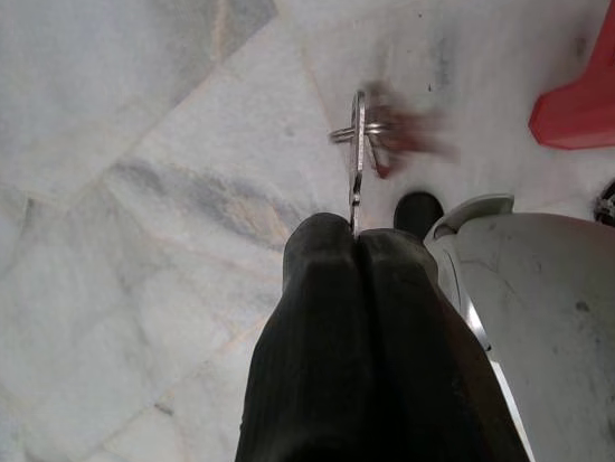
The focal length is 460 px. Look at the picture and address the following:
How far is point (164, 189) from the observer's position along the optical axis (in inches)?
26.62

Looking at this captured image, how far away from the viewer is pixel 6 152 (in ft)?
2.33

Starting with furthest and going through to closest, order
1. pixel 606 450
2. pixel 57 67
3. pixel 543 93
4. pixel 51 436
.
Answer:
pixel 51 436
pixel 57 67
pixel 543 93
pixel 606 450

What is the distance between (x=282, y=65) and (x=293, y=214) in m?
0.21

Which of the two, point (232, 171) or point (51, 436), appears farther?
point (51, 436)

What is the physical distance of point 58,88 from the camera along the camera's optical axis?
67.4 centimetres

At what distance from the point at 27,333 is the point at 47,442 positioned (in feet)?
0.66

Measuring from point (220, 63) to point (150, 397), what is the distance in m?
0.54

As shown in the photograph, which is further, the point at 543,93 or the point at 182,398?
the point at 182,398

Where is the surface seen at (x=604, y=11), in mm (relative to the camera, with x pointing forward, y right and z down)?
(542, 370, -273)

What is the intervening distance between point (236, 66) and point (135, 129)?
0.18 metres

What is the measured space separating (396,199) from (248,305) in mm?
270

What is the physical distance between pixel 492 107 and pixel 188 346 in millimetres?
565

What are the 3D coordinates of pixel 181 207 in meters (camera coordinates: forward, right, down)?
(0.677, -0.186, -0.035)

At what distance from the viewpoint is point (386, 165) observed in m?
0.62

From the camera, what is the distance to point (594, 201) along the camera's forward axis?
1.924 ft

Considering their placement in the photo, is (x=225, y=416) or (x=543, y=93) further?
(x=225, y=416)

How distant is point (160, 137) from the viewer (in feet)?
2.17

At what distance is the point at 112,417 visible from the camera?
0.77 meters

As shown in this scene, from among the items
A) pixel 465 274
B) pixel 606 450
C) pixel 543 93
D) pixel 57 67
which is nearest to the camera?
pixel 606 450

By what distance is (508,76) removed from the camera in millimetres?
573

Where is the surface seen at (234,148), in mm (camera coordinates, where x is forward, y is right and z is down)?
(646, -104, -118)

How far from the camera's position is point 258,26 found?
24.00 inches
